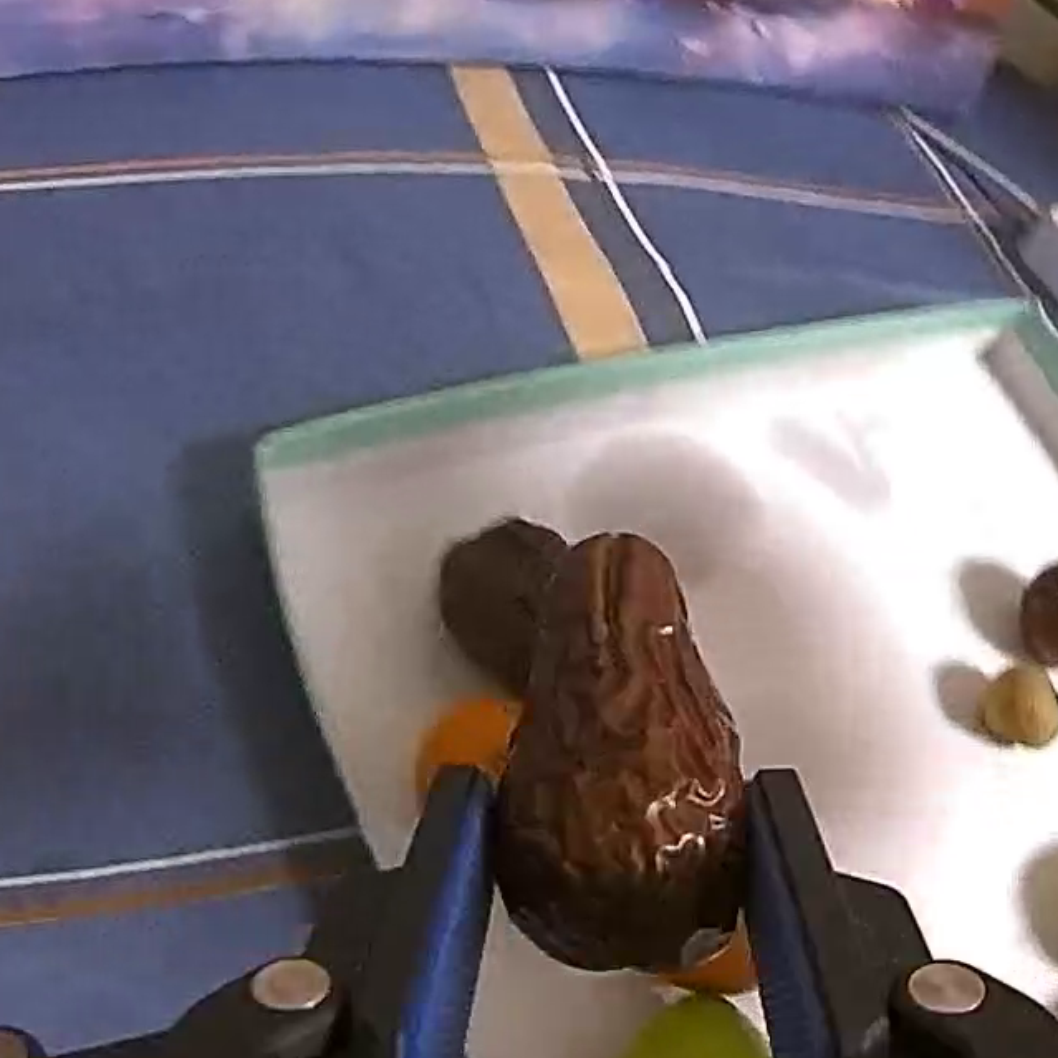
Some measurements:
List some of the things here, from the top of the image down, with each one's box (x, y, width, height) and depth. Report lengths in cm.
dark brown dried fruit: [439, 518, 129, 177], 23.0 cm
orange fruit: [414, 694, 108, 102], 21.0 cm
orange fruit: [666, 927, 92, 70], 20.2 cm

